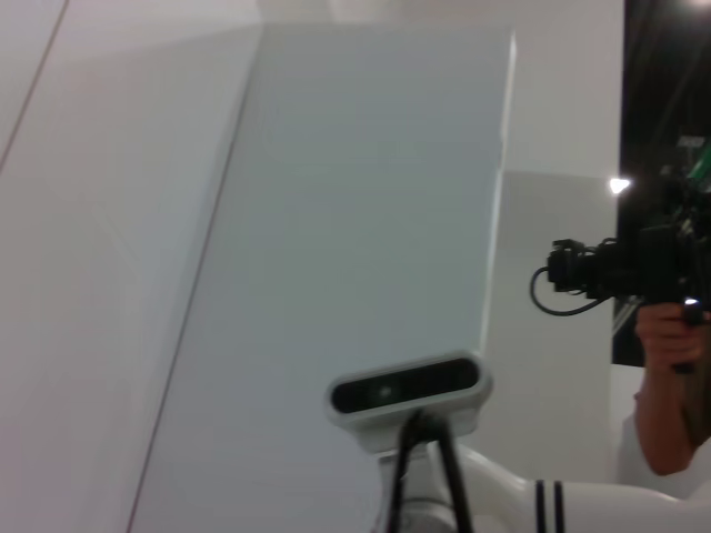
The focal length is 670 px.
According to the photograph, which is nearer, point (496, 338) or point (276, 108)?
point (276, 108)

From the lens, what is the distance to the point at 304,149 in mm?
925

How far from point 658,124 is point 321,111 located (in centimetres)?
295.4

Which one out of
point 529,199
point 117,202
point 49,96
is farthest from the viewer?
point 529,199

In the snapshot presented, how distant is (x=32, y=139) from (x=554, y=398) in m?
1.353

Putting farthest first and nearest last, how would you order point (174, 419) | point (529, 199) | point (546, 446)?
point (529, 199)
point (546, 446)
point (174, 419)

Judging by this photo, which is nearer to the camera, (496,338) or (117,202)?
(117,202)

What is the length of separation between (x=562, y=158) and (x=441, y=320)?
1.218 meters

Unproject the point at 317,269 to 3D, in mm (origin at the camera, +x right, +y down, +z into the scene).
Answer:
(-39, 0, 853)

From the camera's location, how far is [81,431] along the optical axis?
0.673 metres

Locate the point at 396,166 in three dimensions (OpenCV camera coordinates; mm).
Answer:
(63, -137, 893)

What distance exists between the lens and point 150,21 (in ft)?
2.389

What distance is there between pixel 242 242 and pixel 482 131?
1.139 ft

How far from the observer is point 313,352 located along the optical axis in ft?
2.674

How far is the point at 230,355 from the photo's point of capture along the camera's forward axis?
83.0 centimetres

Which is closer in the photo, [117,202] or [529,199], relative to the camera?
[117,202]

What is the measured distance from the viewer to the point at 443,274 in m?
0.824

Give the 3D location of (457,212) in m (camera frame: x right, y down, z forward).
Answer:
(0.137, -0.072, 0.852)

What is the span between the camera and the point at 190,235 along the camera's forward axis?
850mm

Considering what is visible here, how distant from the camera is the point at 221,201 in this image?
2.983ft

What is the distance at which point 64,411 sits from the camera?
0.645 meters

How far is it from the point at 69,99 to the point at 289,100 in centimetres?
40.3

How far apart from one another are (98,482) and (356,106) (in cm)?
57.4
